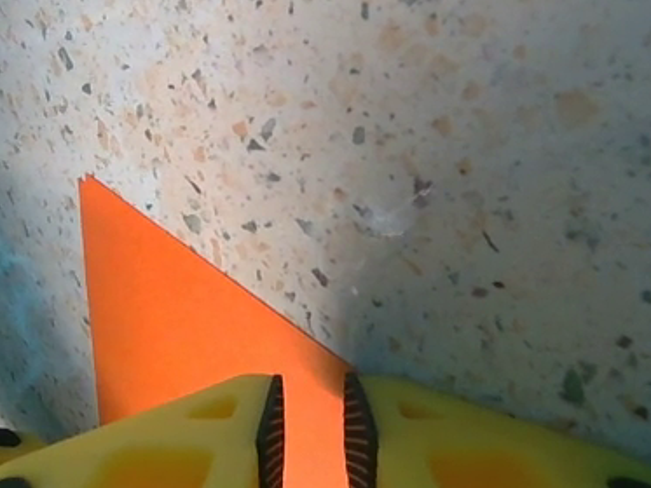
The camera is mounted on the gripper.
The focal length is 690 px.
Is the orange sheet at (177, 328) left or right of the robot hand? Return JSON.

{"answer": "left"}

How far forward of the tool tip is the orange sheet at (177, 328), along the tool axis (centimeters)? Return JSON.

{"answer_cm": 2.9}

